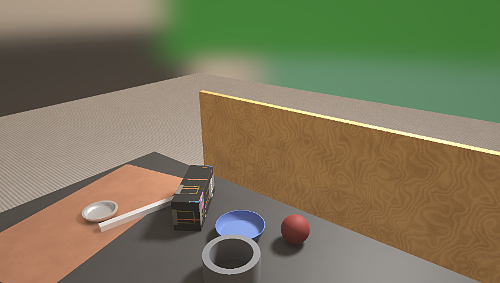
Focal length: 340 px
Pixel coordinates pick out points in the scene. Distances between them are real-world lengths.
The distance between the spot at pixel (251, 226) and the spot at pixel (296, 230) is 11 cm.
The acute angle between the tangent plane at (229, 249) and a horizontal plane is 90 degrees.
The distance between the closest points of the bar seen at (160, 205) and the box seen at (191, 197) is 2 cm.
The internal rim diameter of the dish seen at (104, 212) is 7 cm.
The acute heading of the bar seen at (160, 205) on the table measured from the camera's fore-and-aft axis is 52 degrees.
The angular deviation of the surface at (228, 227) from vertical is 90 degrees.
